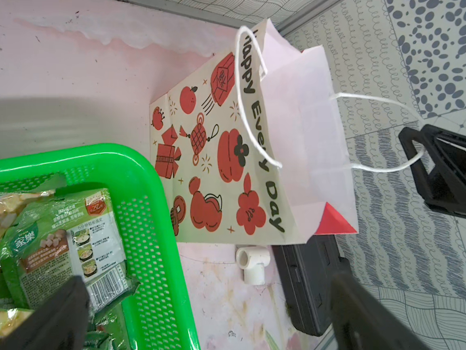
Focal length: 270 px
From where the picture was taken, the packet at [62, 241] is about 12 in away.
Projected onto the approach axis, the distance from the fingertips to the bag at [247, 108] comes to 7 in.
The left/right gap between the gripper fingers and the packet at [62, 241] measures 7 in to the left.
Relative to my fingers, the bag at [247, 108] is on my right.
